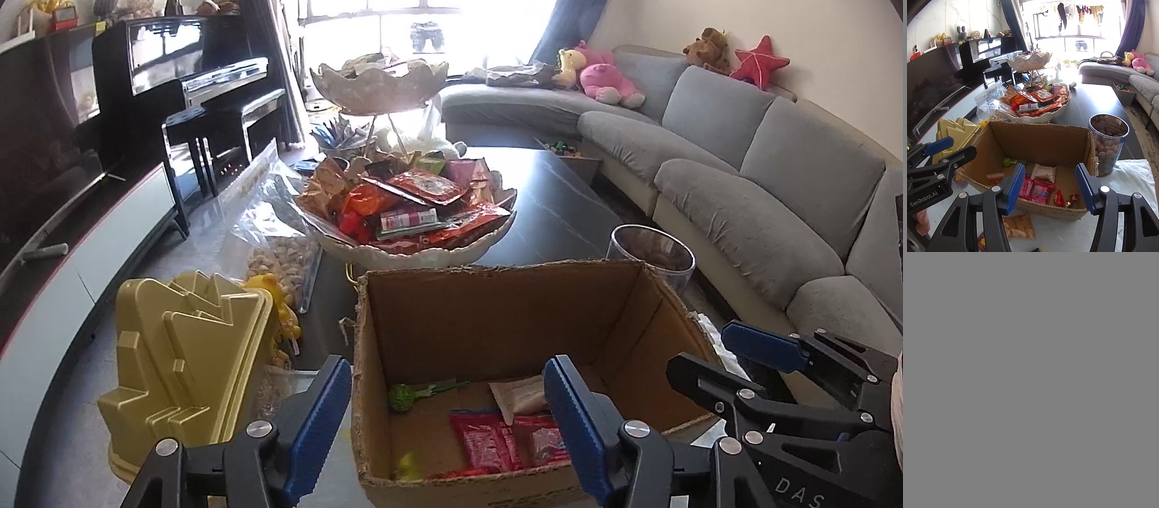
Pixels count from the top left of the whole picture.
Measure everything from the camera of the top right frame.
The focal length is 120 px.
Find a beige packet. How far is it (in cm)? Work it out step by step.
Location: (1044, 171)
Endpoints: (1032, 171), (1055, 175)
Size in pixels = √((1055 - 1032)² + (175 - 171)²) = 23 px
Actual size ≈ 5.9 cm
Distance from the camera = focal length · actual size / size in pixels = 120 · 5.9 / 23 = 30.8 cm
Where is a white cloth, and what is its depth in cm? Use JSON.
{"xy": [1135, 174], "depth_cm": 26.3}
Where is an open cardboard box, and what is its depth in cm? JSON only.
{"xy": [1029, 140], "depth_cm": 26.5}
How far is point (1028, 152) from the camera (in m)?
0.30
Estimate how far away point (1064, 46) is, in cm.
312.8
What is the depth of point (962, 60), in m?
1.12
